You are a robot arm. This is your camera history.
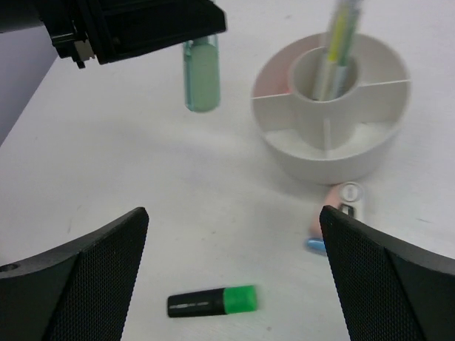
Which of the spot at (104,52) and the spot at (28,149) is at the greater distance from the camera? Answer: spot at (28,149)
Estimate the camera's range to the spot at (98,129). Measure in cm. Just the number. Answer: 49.8
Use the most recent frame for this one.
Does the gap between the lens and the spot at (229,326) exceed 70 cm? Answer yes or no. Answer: No.
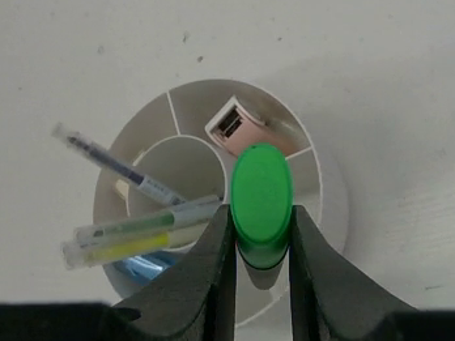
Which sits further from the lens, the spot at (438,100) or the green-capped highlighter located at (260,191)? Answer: spot at (438,100)
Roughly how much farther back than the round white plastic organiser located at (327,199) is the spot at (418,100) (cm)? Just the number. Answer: 7.4
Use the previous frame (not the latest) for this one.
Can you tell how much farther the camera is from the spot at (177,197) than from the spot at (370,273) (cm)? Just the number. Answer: 30.2
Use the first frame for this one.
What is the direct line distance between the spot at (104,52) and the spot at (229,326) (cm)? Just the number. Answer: 28.9
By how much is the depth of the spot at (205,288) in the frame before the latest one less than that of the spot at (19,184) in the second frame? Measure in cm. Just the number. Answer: 15.4
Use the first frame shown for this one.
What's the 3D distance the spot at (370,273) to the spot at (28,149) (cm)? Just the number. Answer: 60.9
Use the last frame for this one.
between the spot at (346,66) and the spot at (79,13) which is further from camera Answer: spot at (79,13)
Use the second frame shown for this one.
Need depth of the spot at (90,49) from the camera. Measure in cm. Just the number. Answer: 49.1
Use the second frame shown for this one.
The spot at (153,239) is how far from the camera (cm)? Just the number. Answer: 26.1
